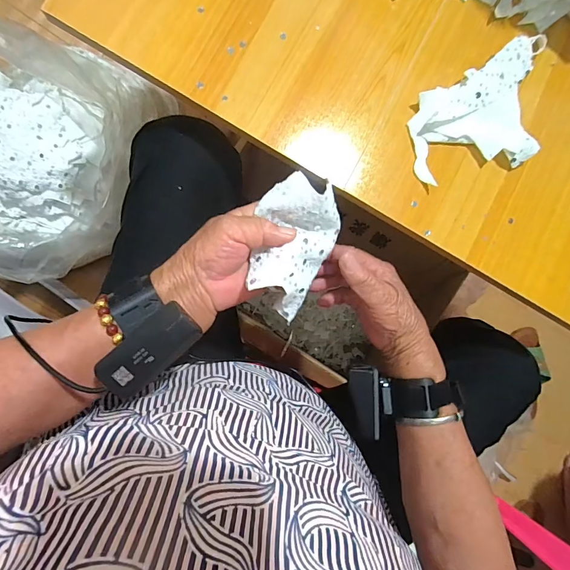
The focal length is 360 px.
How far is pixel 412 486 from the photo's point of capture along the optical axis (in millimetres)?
329

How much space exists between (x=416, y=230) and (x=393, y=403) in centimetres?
16.8

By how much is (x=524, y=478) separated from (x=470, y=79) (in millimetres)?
937

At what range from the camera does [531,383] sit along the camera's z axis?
439mm

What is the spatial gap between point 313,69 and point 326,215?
143mm

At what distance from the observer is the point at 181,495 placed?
0.627 ft

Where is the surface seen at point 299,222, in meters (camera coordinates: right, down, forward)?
(0.013, -0.056, 0.322)

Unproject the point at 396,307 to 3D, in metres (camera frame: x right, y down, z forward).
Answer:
(0.104, 0.021, 0.336)

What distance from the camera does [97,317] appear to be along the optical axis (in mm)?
268

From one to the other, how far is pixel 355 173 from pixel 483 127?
0.428ft

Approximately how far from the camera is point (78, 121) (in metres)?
0.55

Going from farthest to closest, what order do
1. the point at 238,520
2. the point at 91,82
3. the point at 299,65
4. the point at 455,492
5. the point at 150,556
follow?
the point at 91,82 → the point at 299,65 → the point at 455,492 → the point at 238,520 → the point at 150,556

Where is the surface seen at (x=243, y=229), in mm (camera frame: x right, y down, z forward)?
(-33, -44, 287)

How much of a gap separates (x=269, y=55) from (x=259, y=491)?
0.35 meters

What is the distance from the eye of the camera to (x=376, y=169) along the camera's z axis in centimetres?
34.4

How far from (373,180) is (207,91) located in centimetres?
17.0

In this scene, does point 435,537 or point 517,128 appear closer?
point 435,537

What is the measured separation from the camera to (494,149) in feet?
1.13

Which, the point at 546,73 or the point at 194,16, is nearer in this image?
the point at 194,16

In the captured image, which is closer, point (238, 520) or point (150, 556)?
point (150, 556)

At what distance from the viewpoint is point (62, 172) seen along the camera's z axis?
0.53 metres

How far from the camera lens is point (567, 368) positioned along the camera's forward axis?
91.0 centimetres

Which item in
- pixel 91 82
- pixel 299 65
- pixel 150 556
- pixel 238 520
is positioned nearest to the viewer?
pixel 150 556
